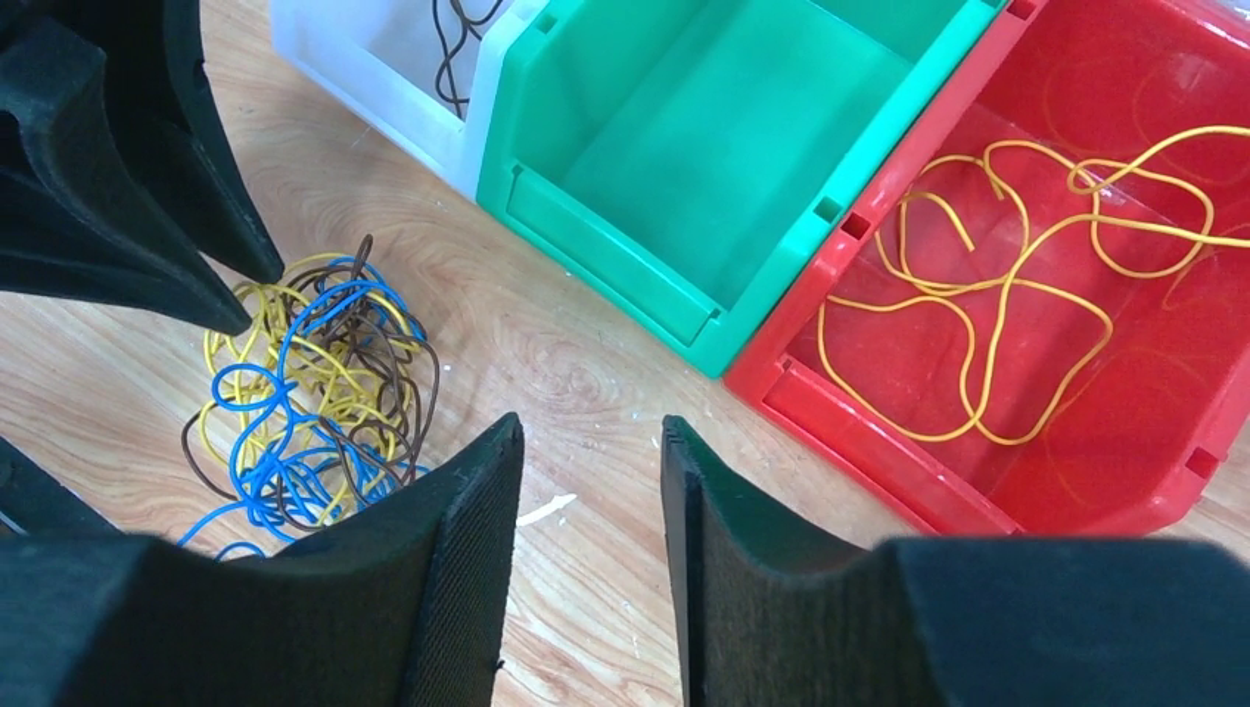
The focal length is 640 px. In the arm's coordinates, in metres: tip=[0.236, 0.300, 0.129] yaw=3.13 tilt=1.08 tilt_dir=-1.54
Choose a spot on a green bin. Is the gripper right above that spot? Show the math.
Green bin: pixel (700, 124)
Going straight down, the gripper lands at: (631, 454)
Gap right in the picture ≈ 0.032 m
Gap up in the picture ≈ 0.144 m
Picture right, in the arm's axes = (cos(yaw), sin(yaw)) = (cos(3.13), sin(3.13)) = (-1.000, 0.012)
Picture up, in the arm's axes = (-sin(yaw), cos(yaw)) = (-0.012, -1.000)
Move = gap right × picture right + gap up × picture up = 0.032 × (-1.000, 0.012) + 0.144 × (-0.012, -1.000) = (-0.034, -0.144) m
New position = tip + move = (0.236, 0.300) + (-0.034, -0.144) = (0.202, 0.156) m
Length of the move = √((-0.034)² + (-0.144)²) = 0.148 m
Lined up (within 0.02 m)? 0.148 ≥ 0.02, so no
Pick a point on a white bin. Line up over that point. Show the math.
White bin: pixel (388, 81)
Going straight down, the gripper lands at: (631, 454)
Gap right in the picture ≈ -0.094 m
Gap up in the picture ≈ 0.146 m
Picture right, in the arm's axes = (cos(yaw), sin(yaw)) = (cos(3.13), sin(3.13)) = (-1.000, 0.012)
Picture up, in the arm's axes = (-sin(yaw), cos(yaw)) = (-0.012, -1.000)
Move = gap right × picture right + gap up × picture up = -0.094 × (-1.000, 0.012) + 0.146 × (-0.012, -1.000) = (0.092, -0.147) m
New position = tip + move = (0.236, 0.300) + (0.092, -0.147) = (0.328, 0.153) m
Length of the move = √(0.092² + (-0.147)²) = 0.173 m
Lined up to begin with (within 0.02 m)? 0.173 ≥ 0.02, so no
